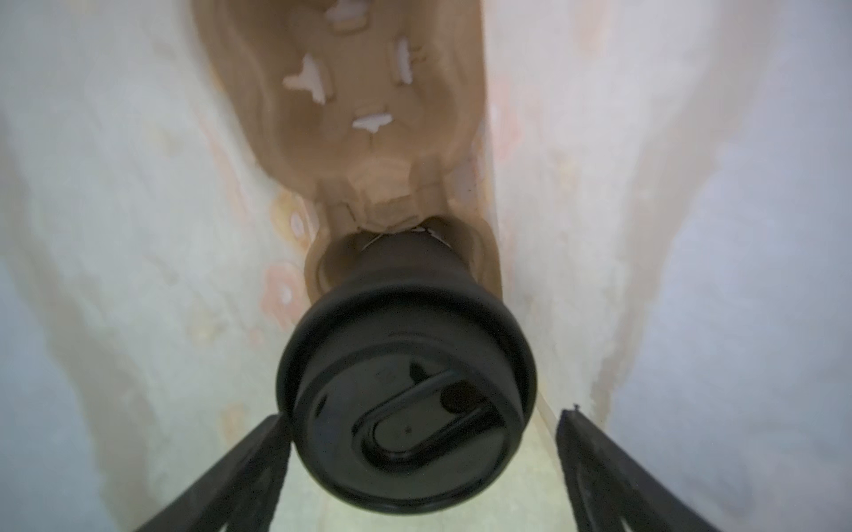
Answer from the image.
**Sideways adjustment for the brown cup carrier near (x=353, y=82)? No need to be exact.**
left by 0.03 m

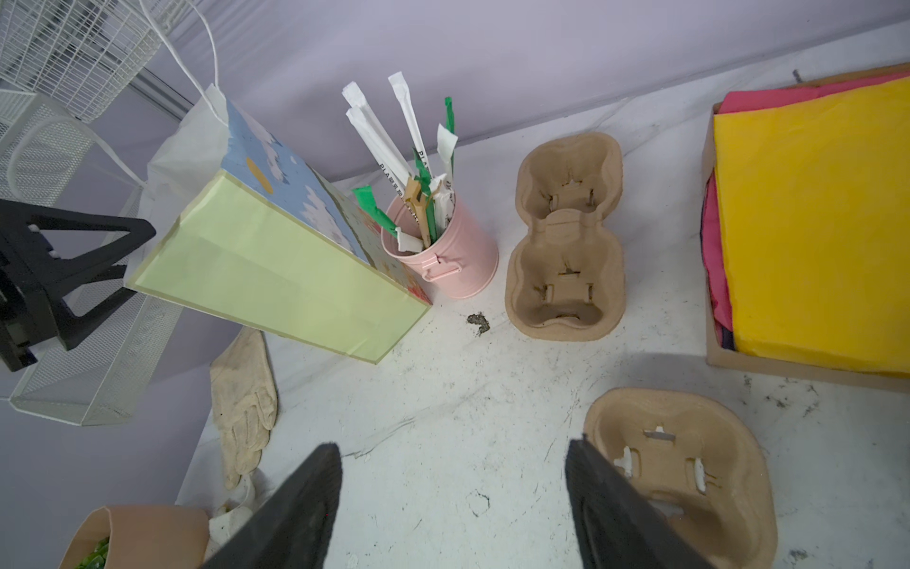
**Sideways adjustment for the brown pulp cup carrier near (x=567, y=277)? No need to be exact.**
right by 0.13 m

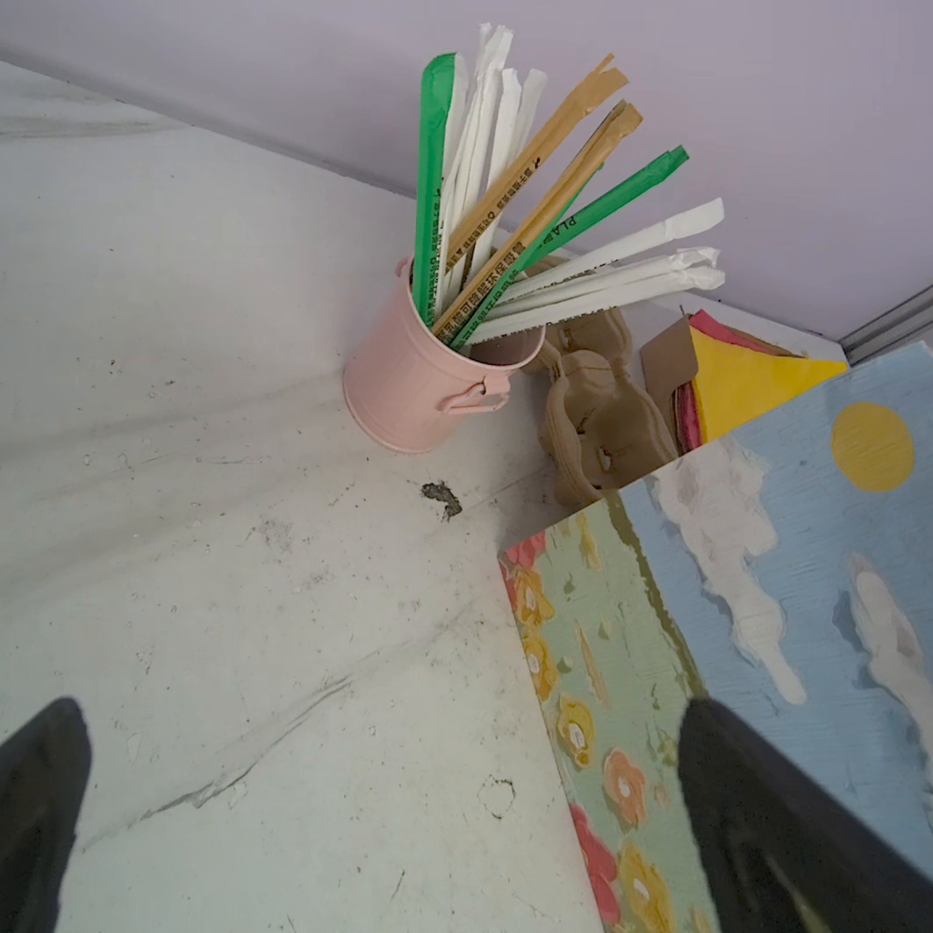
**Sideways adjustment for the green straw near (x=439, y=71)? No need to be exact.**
right by 0.02 m

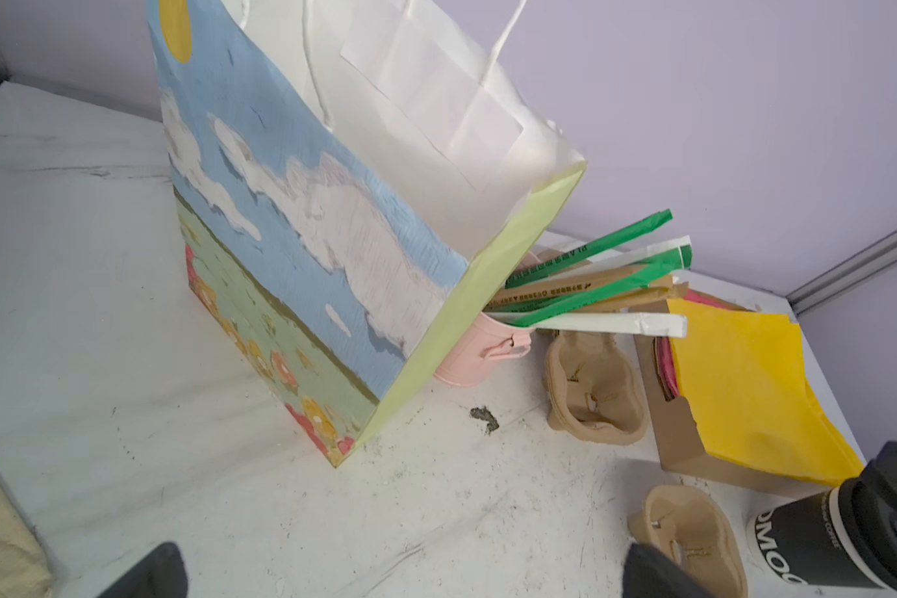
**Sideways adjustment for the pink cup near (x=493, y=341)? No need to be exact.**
right by 0.07 m

